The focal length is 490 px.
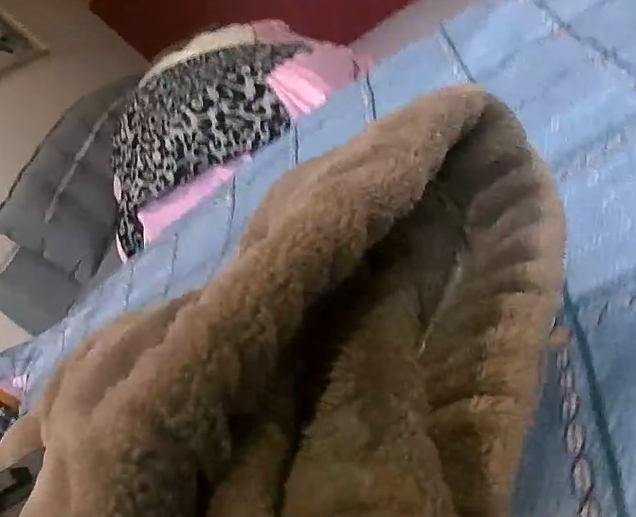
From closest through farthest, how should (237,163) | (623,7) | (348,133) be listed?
(623,7) → (348,133) → (237,163)

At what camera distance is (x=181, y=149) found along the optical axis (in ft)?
3.842

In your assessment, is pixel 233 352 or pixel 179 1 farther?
pixel 179 1

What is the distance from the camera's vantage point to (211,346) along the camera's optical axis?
75mm

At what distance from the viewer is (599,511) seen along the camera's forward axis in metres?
0.118

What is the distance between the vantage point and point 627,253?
194 mm

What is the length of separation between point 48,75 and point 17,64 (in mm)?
220

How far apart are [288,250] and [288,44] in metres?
1.542

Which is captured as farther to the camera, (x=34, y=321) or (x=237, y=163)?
(x=34, y=321)

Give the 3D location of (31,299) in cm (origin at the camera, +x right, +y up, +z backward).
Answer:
(-96.4, -9.2, -144.6)

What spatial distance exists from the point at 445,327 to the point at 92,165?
6.629 feet

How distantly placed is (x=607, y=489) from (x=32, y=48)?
3.197 m

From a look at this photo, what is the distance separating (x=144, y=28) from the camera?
334.3 cm

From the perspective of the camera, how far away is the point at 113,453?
62mm

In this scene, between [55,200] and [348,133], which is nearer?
[348,133]

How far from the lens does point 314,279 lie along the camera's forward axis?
0.087 meters

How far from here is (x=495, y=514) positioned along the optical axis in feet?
0.251

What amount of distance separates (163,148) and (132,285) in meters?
0.520

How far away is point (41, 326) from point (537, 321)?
5.520ft

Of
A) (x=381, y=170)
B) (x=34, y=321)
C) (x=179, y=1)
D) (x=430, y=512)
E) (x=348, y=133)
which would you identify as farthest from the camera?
(x=179, y=1)

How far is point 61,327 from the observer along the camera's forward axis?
3.225ft

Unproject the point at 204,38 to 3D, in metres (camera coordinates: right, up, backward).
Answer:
(-0.530, 1.074, -2.135)

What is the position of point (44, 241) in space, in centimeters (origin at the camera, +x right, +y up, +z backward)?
(-90.8, 9.9, -145.6)
